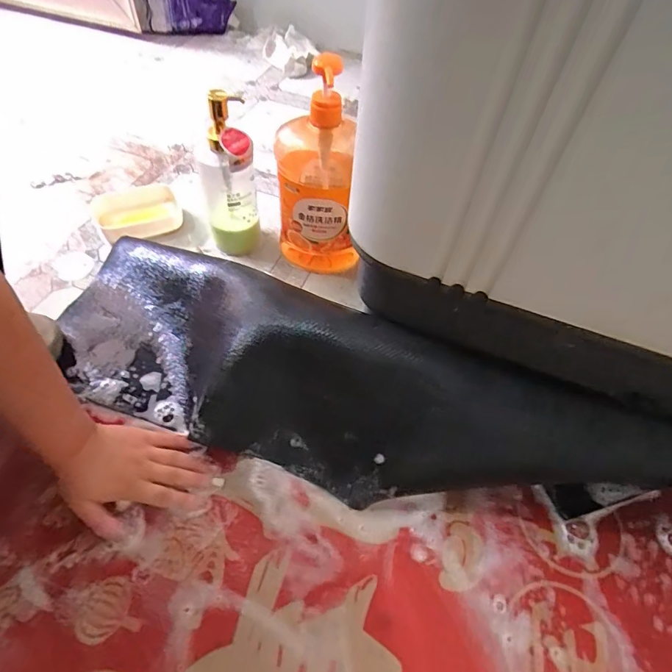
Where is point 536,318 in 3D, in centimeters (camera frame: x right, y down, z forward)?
(16.9, -1.5, 36.1)

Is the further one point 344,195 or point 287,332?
point 344,195

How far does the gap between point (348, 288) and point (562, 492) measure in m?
0.364

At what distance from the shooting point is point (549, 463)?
0.402 metres

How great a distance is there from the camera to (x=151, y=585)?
0.378 m

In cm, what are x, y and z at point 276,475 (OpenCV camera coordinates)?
(-6.2, 14.4, 44.0)

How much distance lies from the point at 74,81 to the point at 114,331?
954 mm

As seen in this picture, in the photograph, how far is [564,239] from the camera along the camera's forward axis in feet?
1.137

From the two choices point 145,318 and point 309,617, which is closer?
point 309,617

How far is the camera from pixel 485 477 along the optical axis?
41.1cm

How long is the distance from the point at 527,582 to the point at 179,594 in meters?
0.317

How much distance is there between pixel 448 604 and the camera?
383 millimetres

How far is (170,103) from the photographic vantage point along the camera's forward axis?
1.071 m

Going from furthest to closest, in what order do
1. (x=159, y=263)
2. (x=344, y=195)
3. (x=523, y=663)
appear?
(x=159, y=263) > (x=344, y=195) > (x=523, y=663)

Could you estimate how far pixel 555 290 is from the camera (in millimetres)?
384

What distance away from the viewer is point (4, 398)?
33.4 cm

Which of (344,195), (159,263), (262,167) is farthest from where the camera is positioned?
(262,167)

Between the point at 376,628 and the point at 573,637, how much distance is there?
176 millimetres

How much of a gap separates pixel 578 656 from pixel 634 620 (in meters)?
0.065

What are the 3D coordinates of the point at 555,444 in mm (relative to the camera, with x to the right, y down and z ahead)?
(205, 101, 399)

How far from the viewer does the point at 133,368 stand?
0.508 metres

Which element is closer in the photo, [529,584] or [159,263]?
[529,584]

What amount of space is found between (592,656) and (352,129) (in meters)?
0.568
